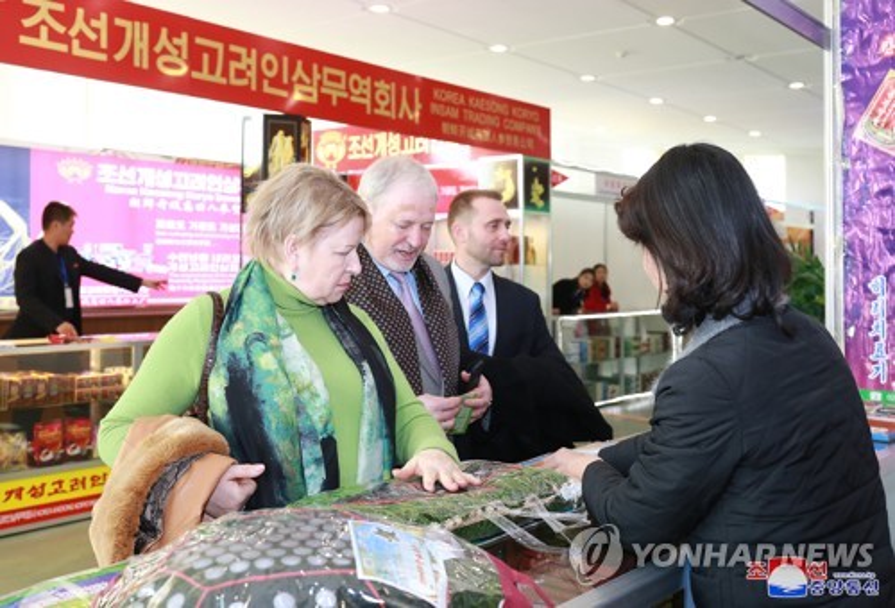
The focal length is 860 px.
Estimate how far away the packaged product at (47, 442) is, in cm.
513.9
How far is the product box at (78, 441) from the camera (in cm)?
529.7
